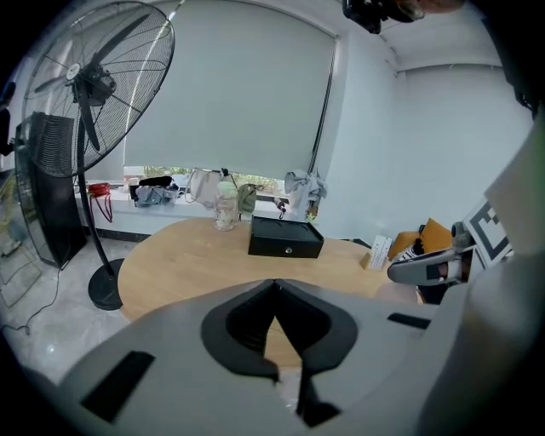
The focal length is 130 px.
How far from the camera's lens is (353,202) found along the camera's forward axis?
1297 millimetres

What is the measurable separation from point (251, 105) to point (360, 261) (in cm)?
129.2

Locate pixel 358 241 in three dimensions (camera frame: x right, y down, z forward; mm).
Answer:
(1222, 337, 1623)

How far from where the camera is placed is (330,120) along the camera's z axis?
983mm

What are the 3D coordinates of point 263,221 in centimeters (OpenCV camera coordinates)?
(-3.2, 1.5, 47.8)

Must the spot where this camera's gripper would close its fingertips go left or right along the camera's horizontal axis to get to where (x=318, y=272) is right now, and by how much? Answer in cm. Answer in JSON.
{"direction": "right", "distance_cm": 13.6}

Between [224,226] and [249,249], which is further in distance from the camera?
[224,226]

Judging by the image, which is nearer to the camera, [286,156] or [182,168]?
[182,168]

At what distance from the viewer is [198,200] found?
0.859 meters

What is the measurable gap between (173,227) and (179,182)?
0.960m

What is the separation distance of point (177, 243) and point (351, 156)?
1431 millimetres

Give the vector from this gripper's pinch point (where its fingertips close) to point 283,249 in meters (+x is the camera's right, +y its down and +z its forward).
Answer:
(0.026, 0.045, 0.286)

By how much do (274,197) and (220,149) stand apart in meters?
0.678

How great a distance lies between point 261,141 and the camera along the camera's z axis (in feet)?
3.334

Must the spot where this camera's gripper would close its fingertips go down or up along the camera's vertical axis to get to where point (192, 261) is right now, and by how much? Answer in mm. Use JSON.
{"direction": "down", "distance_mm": 65}

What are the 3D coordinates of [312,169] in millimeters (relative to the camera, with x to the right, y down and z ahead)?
(416, -509, 1264)

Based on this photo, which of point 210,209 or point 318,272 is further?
point 210,209

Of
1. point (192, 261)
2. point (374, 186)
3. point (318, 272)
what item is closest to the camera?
point (192, 261)

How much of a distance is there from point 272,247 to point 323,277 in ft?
0.586

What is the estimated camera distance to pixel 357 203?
1325 millimetres

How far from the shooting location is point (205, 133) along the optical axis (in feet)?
2.776

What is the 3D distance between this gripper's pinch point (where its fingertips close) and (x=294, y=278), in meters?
0.252

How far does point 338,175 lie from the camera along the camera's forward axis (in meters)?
1.093

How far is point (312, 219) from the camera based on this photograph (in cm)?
111.6

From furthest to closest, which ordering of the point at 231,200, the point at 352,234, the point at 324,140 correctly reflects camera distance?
1. the point at 352,234
2. the point at 324,140
3. the point at 231,200

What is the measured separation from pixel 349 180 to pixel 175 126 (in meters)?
1.616

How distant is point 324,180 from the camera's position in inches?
43.50
